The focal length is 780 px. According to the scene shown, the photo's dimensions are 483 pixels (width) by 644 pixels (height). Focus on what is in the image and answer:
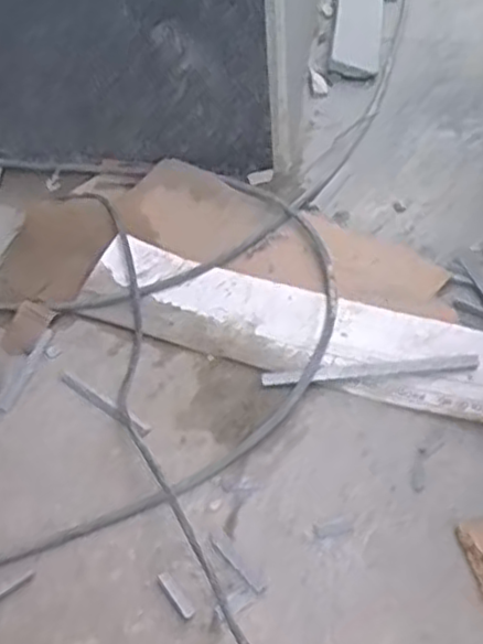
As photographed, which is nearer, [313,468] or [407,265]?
[313,468]

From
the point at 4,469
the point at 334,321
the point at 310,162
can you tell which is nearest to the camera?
the point at 4,469

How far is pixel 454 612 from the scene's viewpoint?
621mm

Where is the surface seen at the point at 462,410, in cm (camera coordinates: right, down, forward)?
(20.8, 8.4, 74.0)

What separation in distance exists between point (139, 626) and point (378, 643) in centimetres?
19.3

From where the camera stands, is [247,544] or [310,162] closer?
[247,544]

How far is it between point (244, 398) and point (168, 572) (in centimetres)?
19.2

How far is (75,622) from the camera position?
25.12 inches

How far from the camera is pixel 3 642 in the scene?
0.629 meters

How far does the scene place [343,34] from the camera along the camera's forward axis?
1.208m

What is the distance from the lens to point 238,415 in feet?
2.510

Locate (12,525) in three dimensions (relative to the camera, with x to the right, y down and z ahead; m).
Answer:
(-0.207, 0.184, 0.698)

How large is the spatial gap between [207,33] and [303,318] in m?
0.336

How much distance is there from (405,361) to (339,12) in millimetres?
710

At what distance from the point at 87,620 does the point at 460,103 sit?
0.844m

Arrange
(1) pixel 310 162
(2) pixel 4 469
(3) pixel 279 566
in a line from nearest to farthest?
1. (3) pixel 279 566
2. (2) pixel 4 469
3. (1) pixel 310 162

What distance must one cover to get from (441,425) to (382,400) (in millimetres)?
60

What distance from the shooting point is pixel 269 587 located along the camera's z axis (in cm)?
64.8

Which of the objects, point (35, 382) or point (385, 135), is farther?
point (385, 135)

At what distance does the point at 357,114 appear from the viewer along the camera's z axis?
1.089m

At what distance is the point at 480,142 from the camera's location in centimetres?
103.6

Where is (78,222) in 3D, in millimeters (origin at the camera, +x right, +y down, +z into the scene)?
(-192, -117, 920)

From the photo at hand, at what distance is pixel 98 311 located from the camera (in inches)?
33.92
